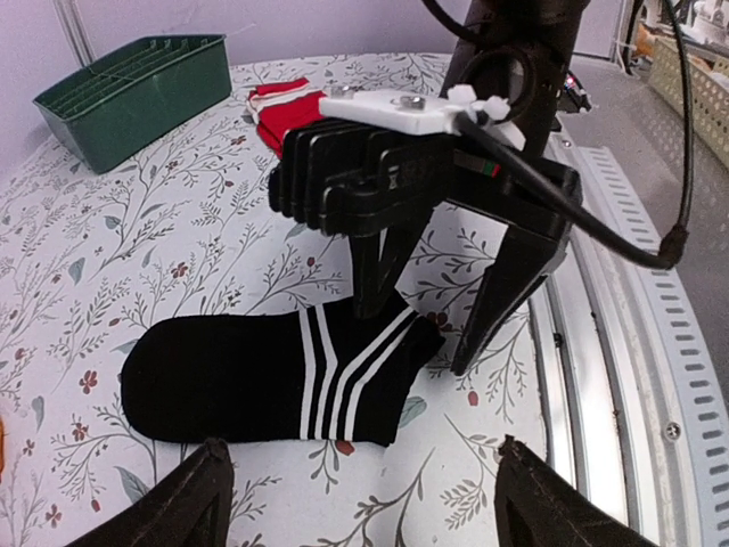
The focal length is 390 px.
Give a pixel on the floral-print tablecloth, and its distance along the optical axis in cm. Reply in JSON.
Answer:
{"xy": [137, 228], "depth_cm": 30.4}

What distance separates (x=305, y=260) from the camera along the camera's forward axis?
261 millimetres

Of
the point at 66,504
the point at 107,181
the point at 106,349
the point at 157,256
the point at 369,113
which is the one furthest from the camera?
the point at 107,181

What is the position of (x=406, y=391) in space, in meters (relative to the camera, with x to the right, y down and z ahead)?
(0.023, 0.062, 0.190)

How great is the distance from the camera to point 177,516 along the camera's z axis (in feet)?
0.202

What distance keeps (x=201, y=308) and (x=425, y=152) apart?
198mm

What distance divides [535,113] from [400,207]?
0.309 feet

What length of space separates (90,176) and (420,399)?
0.445 m

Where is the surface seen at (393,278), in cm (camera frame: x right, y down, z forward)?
(1.8, 0.6, 21.3)

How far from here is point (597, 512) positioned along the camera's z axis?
0.055 metres

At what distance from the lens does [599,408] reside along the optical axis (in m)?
0.174

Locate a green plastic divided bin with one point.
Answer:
(125, 86)

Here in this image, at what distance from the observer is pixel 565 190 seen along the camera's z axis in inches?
4.89

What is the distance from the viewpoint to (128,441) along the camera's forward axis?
0.592ft

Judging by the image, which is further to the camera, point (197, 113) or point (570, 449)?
point (197, 113)

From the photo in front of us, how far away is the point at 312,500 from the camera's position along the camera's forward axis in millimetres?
160

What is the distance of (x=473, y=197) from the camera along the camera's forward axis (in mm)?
144

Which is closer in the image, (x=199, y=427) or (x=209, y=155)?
(x=199, y=427)

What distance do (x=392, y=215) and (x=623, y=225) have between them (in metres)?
0.260
